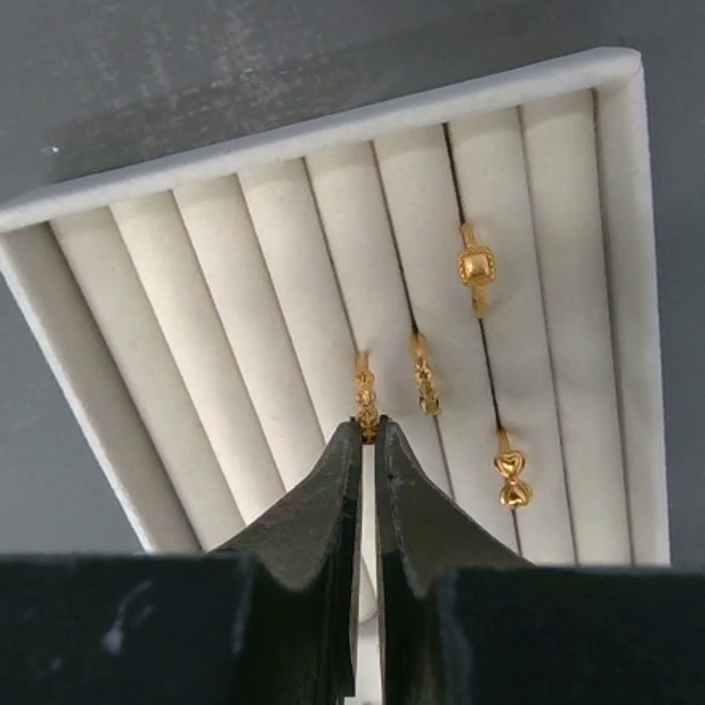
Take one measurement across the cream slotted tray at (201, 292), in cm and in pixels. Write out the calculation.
Physical span ≈ 13.4 cm
Edge pixels: (39, 340), (655, 304)
Span in the image = sqrt((655 - 39)^2 + (340 - 304)^2) = 617 px
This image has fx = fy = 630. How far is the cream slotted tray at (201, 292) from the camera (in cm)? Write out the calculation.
Depth = focal length * physical span / span in the image = 630 * 13.4 / 617 = 13.7 cm
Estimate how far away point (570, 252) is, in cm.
14.1
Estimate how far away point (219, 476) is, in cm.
17.1
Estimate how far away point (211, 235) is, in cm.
14.0
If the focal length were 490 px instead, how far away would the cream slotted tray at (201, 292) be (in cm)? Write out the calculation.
Depth = focal length * physical span / span in the image = 490 * 13.4 / 617 = 10.6 cm
